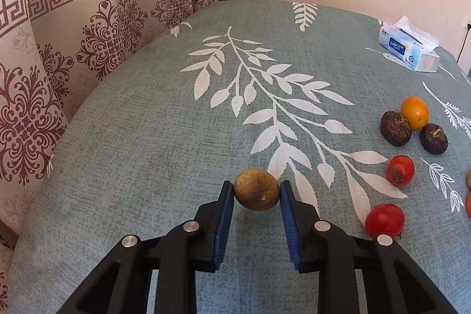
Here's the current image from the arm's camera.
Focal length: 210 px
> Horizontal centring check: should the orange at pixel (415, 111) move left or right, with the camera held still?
left
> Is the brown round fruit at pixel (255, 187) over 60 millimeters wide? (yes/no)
no
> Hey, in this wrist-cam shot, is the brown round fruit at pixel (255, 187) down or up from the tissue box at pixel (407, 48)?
down
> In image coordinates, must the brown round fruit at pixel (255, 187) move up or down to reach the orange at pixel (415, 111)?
up
